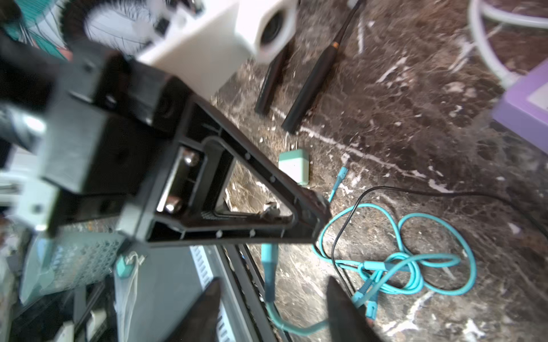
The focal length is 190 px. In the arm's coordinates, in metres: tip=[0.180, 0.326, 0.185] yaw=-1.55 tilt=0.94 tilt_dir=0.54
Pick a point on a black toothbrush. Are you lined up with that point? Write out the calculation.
Black toothbrush: at (308, 94)
Spot straight below the gripper: (280, 283)
Gap right in the image ≈ -0.032 m (as if seen from straight overhead; perspective puts the point's pixel right of the landing spot)
Gap up in the image ≈ 0.218 m
Image right, in the arm's axes = (cos(yaw), sin(yaw)) = (cos(-1.55), sin(-1.55)) = (0.021, -1.000)
Image up, in the arm's axes = (-sin(yaw), cos(yaw)) = (1.000, 0.021)
Move = gap right × image right + gap up × image up = -0.032 × (0.021, -1.000) + 0.218 × (1.000, 0.021) = (0.217, 0.037) m
New position = tip + move = (0.180, 0.326) + (0.217, 0.037) = (0.397, 0.363) m
Distance to move = √(0.217² + 0.037²) = 0.220 m
Lined up (within 0.02 m)? 0.220 ≥ 0.02, so no
